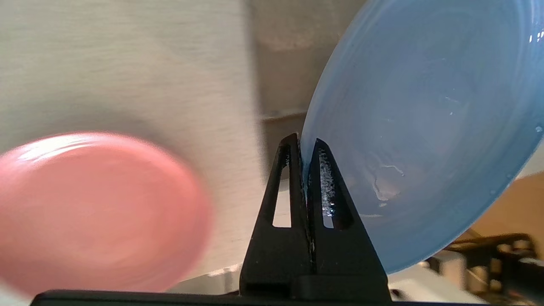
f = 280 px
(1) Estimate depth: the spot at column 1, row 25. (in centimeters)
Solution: 19.8 cm
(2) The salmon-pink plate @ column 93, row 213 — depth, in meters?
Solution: 0.274 m
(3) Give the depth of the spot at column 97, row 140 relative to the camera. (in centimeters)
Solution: 24.8 cm
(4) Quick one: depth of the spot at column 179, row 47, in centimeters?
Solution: 25.5 cm
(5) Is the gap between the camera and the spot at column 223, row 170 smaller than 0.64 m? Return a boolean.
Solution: True
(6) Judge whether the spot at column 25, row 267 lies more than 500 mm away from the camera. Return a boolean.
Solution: False
